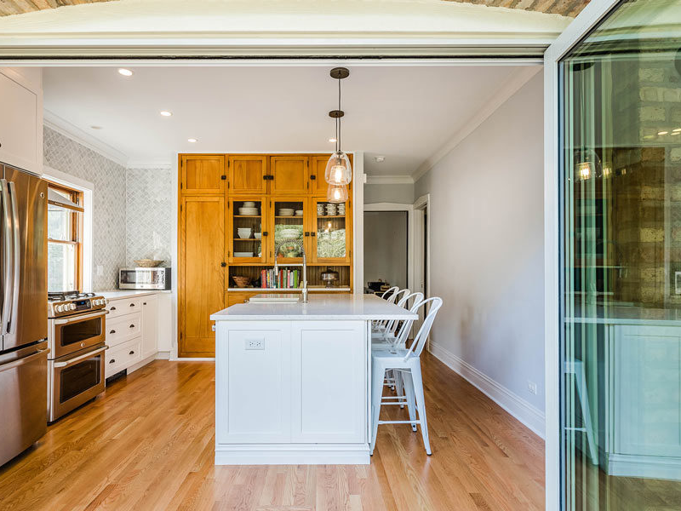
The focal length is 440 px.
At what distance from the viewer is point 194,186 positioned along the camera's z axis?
534 cm

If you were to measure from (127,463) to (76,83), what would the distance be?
2.76 meters

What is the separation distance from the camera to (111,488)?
2202 millimetres

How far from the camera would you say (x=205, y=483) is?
7.49ft

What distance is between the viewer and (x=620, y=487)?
1329mm

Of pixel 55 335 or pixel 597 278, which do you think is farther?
pixel 55 335

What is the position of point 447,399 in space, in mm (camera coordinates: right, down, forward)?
(906, 1236, 3848)

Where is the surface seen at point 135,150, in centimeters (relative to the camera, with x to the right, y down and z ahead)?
(-248, -127, 520)

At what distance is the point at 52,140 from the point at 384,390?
3.94m

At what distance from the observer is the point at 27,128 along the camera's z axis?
8.74 ft

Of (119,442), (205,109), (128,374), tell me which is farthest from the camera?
(128,374)

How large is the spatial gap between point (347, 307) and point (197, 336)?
3004 millimetres

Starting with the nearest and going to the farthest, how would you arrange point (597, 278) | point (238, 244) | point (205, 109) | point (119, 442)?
1. point (597, 278)
2. point (119, 442)
3. point (205, 109)
4. point (238, 244)

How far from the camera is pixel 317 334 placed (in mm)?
2545

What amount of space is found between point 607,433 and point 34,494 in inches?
99.4

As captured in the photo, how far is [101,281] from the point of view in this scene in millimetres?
4919

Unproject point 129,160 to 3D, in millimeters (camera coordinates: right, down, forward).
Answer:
(-2726, -1226, 5550)

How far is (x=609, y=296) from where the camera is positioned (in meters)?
1.38

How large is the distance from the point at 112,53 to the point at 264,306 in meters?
1.85

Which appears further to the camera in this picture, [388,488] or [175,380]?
[175,380]

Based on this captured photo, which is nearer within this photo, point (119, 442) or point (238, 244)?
point (119, 442)

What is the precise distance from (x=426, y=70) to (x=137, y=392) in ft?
12.0

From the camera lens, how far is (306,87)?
11.3 feet
